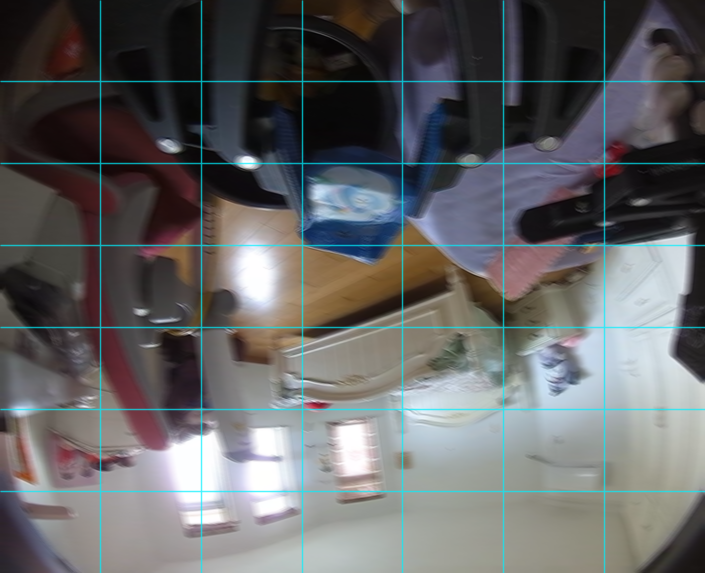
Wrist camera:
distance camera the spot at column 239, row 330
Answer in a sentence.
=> The photo places the spot at column 239, row 330 at a depth of 7.4 feet.
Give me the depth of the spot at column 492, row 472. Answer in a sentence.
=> In camera coordinates, the spot at column 492, row 472 has a depth of 8.4 feet.
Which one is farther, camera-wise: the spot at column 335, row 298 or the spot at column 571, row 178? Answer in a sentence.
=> Checking the spot at column 335, row 298 against the spot at column 571, row 178, the farther from the camera turns out to be the spot at column 335, row 298.
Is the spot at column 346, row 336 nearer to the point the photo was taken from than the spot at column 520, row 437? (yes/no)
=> Yes.
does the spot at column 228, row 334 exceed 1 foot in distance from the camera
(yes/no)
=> Yes.
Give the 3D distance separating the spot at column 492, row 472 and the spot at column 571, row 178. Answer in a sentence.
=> The distance of the spot at column 492, row 472 from the spot at column 571, row 178 is about 12.7 feet.
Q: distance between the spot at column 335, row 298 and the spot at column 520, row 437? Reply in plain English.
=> Straight-line distance, the spot at column 335, row 298 to the spot at column 520, row 437: 9.7 feet.
